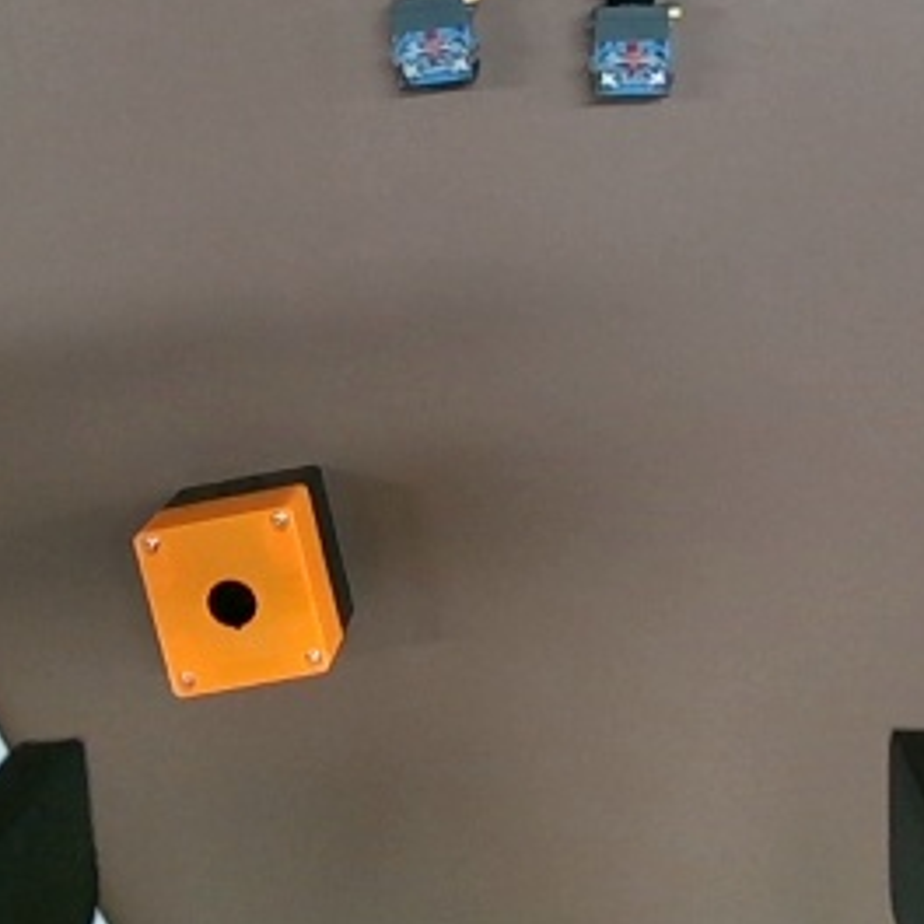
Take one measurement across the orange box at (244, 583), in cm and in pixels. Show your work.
Physical size ≈ 8.5 cm
Endpoints: (150, 605), (341, 562)
Size in the image = √((341 - 150)² + (605 - 562)²) = 196 px
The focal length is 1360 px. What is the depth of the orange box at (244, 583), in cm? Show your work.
Distance = focal length × physical size / size in the image = 1360 × 8.5 / 196 = 59.0 cm
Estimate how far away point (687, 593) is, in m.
0.65
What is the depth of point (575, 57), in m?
0.62
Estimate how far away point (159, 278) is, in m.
0.64
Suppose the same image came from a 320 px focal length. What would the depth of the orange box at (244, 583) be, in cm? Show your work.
Distance = focal length × physical size / size in the image = 320 × 8.5 / 196 = 13.9 cm
